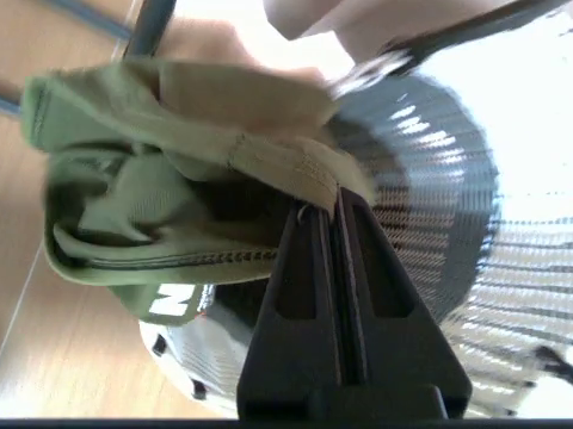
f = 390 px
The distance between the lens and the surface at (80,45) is 53 cm.
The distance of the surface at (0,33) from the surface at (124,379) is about 51 cm.
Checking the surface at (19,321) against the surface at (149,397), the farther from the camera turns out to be the surface at (149,397).
